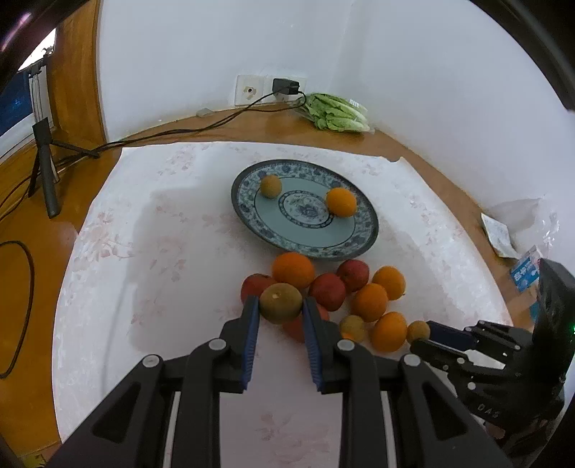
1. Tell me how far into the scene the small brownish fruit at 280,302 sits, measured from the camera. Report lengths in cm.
Roughly 11.3 centimeters.
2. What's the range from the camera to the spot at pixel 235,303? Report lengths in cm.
It's roughly 17.4 centimeters from the lens.
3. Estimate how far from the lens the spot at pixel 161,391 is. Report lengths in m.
0.059 meters.
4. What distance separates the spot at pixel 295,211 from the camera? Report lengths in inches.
Approximately 9.9 inches.
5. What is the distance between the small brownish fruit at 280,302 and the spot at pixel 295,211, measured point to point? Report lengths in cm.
~15.5 centimeters
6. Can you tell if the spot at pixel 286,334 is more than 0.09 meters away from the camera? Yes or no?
Yes
